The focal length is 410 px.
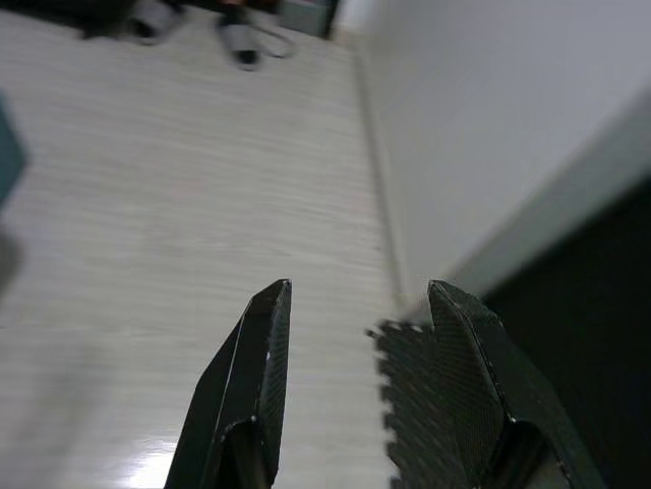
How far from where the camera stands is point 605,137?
1.830 feet

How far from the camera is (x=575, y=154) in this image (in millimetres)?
596

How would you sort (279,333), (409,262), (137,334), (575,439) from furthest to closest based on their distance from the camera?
1. (409,262)
2. (137,334)
3. (279,333)
4. (575,439)

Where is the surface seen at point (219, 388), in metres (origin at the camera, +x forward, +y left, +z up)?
(0.073, 0.019, -0.026)

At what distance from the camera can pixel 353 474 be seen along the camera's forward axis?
0.790 metres

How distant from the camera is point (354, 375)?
902 millimetres

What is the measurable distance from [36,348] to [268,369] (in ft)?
3.036

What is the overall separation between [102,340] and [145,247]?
0.703 feet

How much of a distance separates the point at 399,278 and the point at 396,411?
318 mm

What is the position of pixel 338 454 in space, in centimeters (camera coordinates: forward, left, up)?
(80.3, -2.4, -41.9)

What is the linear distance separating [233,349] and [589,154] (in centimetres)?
66.0

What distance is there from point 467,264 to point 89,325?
0.769 meters

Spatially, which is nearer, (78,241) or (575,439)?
(575,439)

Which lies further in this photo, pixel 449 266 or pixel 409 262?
pixel 409 262

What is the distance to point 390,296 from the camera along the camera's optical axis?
1021mm

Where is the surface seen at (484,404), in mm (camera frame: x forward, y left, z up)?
(74, -29, -30)

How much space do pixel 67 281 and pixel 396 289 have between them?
0.739m

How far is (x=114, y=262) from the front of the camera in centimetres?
87.8

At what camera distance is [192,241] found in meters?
0.950

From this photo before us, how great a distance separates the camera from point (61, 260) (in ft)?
2.817

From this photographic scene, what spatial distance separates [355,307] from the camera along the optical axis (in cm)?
99.1

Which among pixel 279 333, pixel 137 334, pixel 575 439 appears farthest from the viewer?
pixel 137 334
